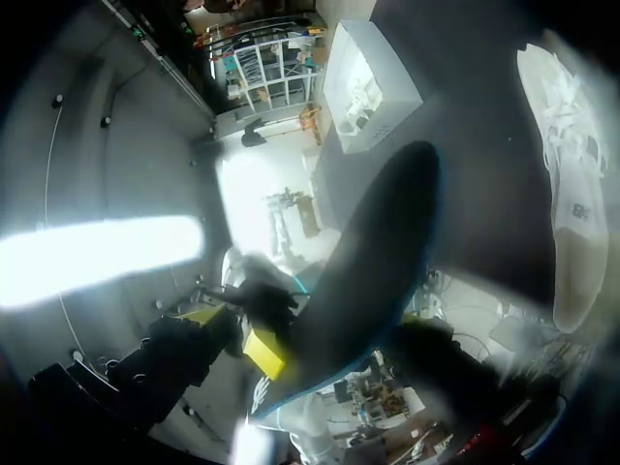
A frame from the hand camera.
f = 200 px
### Relative to the camera, is pixel column 296, row 144 nearer than pixel column 142, row 163? Write 1 for yes and 0 for no.
0

### Is it pixel column 474, row 282 or pixel column 227, row 161 that's closer to the camera?
pixel column 474, row 282

### Compute the depth of pixel column 203, row 219 in camera coordinates.
14.7 ft

### What distance separates pixel column 226, row 207 from the camera?
15.3 ft

### Let me know the depth of pixel column 262, row 184.
15.2 ft

